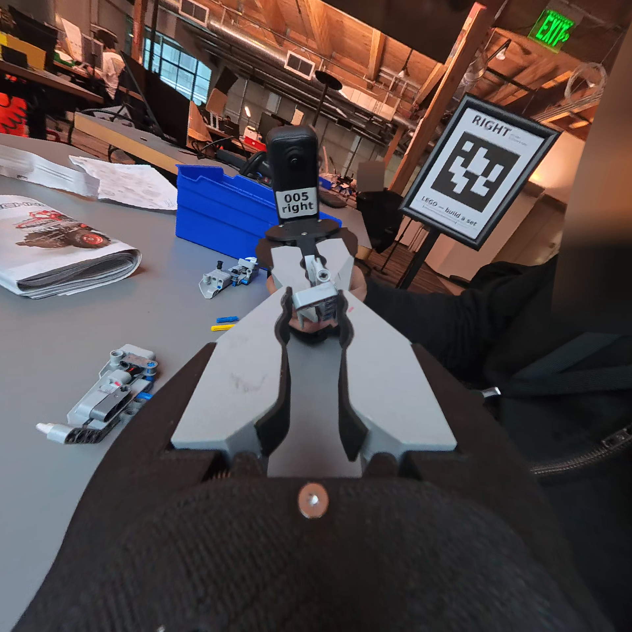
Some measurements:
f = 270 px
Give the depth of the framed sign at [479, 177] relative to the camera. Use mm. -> 688 millimeters
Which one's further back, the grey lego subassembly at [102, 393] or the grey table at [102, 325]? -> The grey table
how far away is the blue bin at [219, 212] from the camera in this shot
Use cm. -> 39.4 centimeters
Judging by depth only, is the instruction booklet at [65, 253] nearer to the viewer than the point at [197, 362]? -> No
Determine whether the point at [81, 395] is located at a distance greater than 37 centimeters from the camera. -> No
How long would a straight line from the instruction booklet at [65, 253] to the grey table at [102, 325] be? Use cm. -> 8.1 centimeters
